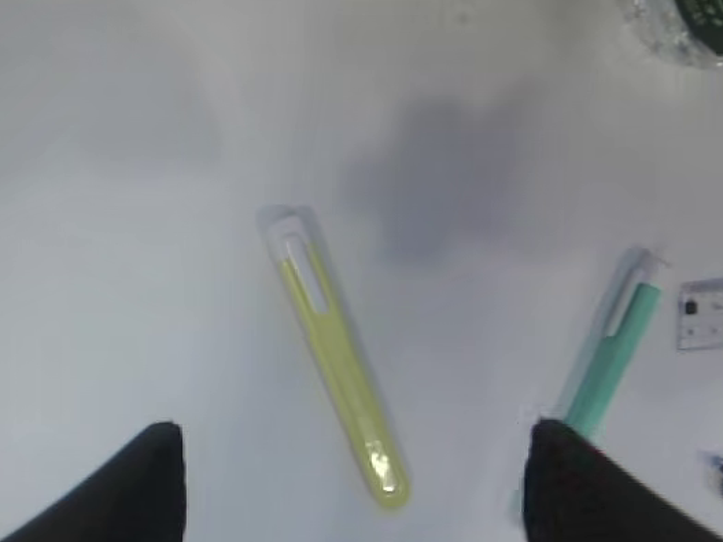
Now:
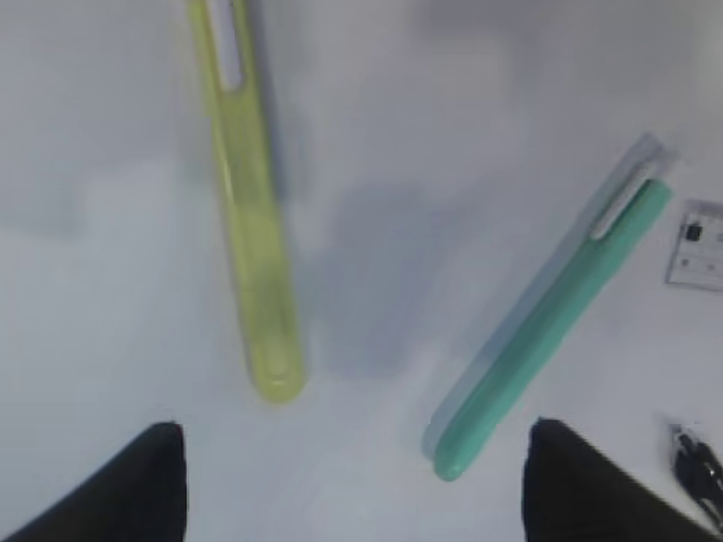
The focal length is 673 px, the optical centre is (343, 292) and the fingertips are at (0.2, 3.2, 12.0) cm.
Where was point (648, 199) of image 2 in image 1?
[643, 298]
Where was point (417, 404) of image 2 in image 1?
[502, 485]
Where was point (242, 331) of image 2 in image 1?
[356, 460]
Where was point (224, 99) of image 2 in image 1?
[317, 320]
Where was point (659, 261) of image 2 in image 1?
[668, 336]
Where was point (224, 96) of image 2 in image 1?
[316, 318]
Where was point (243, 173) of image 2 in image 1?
[337, 359]
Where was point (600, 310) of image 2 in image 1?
[629, 384]
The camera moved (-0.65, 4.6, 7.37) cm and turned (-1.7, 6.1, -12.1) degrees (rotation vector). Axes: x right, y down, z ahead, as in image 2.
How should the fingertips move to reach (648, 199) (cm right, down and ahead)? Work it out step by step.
In image 1: (643, 298)
Lens distortion: small
With the camera's turn undone = (643, 298) rotated by (1.7, -6.1, 12.1) degrees = (555, 331)
Parallax in y = 331 − 199 = 132 px
Pixels from centre = 331 − 292 = 39 px
Depth = (focal length × move down − pixels from centre × move ahead) / parallax = (673 × 4.6 − 39 × 7.37) / 132 = (3095.8 − 287.43) / 132 = 2808.37 / 132 = 21.3 cm
Right of the camera ≈ 9.5 cm
Down from the camera ≈ -2.9 cm
From the fingertips = (right, down, depth) − fingertips = (9.5, -2.9, 21.3) − (0.2, 3.2, 12.0) = (9.3, -6.1, 9.3) cm
Between the fingers? no
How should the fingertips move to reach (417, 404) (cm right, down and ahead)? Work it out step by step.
In image 1: (502, 485)
Lens distortion: small
With the camera's turn undone = (502, 485) rotated by (1.7, -6.1, 12.1) degrees = (387, 482)
Parallax in y = 482 − 404 = 78 px
Pixels from centre = 482 − 292 = 190 px
Depth = (focal length × move down − pixels from centre × move ahead) / parallax = (673 × 4.6 − 190 × 7.37) / 78 = (3095.8 − 1400.3) / 78 = 1695.5 / 78 = 21.7 cm
Right of the camera = (x − centre x) × depth / focal length = (417 − 343) × 21.7 / 673 = 2.4 cm
Down from the camera = (y − centre y) × depth / focal length = (404 − 292) × 21.7 / 673 = 3.6 cm
From the fingertips = (right, down, depth) − fingertips = (2.4, 3.6, 21.7) − (0.2, 3.2, 12.0) = (2.2, 0.4, 9.7) cm
Between the fingers? no
